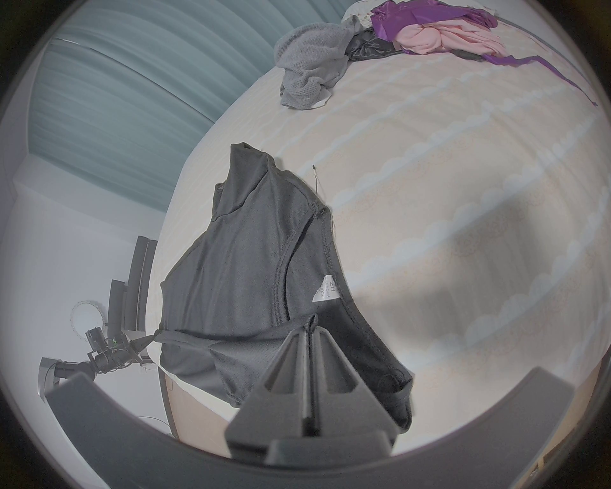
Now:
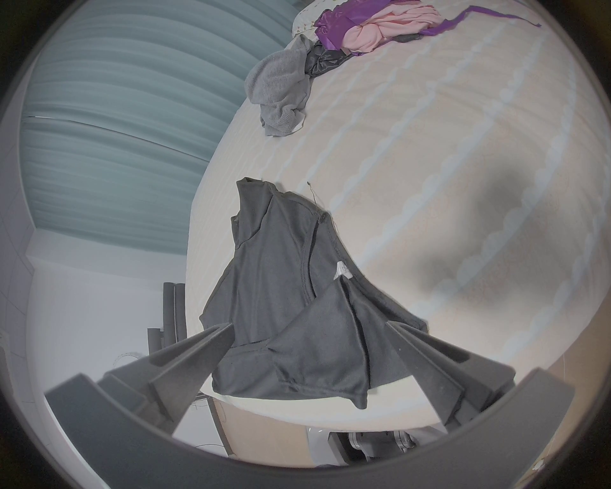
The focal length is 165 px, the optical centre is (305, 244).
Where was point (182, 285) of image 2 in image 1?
[155, 243]
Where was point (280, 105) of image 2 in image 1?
[307, 74]
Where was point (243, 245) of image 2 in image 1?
[220, 219]
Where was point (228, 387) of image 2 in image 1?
[174, 366]
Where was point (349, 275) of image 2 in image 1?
[336, 295]
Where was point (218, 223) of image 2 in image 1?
[203, 187]
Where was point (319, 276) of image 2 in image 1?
[296, 283]
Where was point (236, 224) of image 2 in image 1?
[219, 193]
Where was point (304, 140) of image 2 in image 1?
[323, 119]
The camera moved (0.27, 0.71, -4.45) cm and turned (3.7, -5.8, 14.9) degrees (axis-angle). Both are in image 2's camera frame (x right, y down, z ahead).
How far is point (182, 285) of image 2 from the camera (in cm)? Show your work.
Same point in image 1: (155, 243)
Lens distortion: too large to triangulate
Depth by eye ≈ 194.3 cm
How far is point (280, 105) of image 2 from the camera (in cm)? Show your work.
Same point in image 1: (307, 74)
Lens distortion: too large to triangulate
Depth by eye ≈ 25.9 cm
